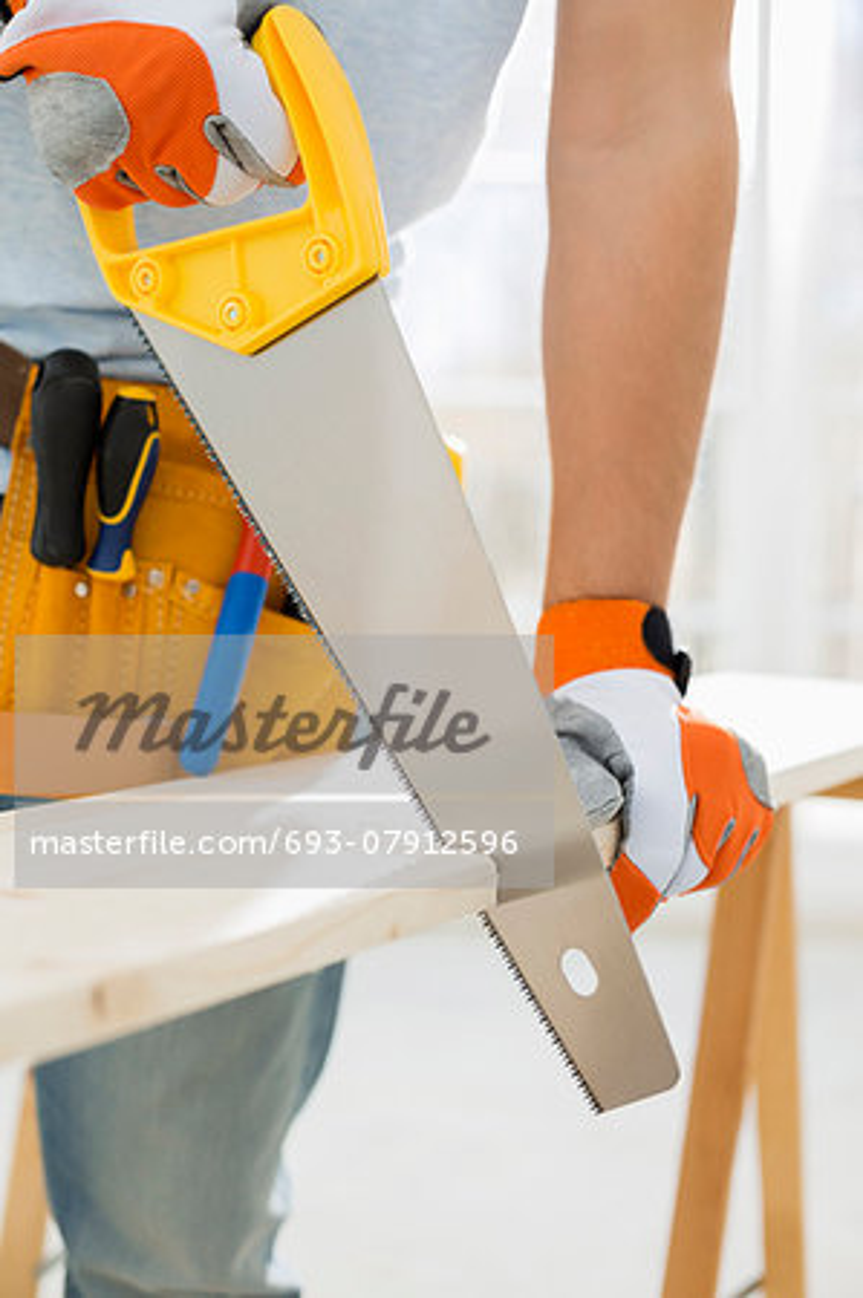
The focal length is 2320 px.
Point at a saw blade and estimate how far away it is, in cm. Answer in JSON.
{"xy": [419, 627], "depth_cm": 102.5}
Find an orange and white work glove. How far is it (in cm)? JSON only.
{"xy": [650, 754], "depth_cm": 109.9}
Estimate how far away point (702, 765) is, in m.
1.115
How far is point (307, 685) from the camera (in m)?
1.266
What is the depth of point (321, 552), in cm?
101.4
